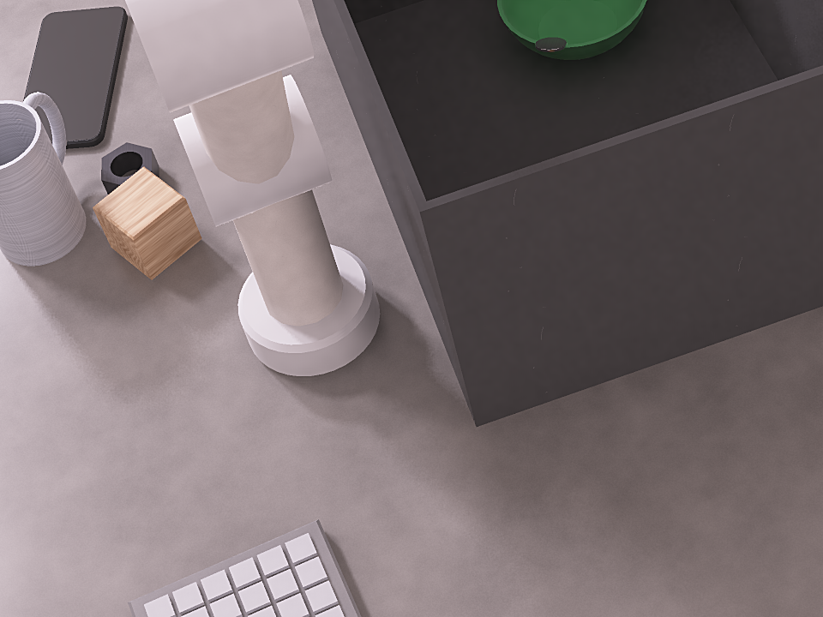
Prompt: Estimate depth: the phone seen at x=79, y=69. I need it in metres. Number only.
Response: 1.51

Prompt: Report the depth value at the spot at x=597, y=374. I need it in metres. Number only.
Response: 1.25

Prompt: For this image, determine the depth of the mug seen at x=35, y=185. I need it in metres. Number only.
Response: 1.35

Prompt: depth of the coin seen at x=550, y=44
I need it in metres. Number only.
Response: 1.38

Prompt: Please report the distance between the lens and the cube seen at x=147, y=223. I need it in metres. Number only.
Response: 1.34

Prompt: Depth-wise, which is further back, the spot at x=434, y=146 or the spot at x=528, y=205?
Response: spot at x=434, y=146

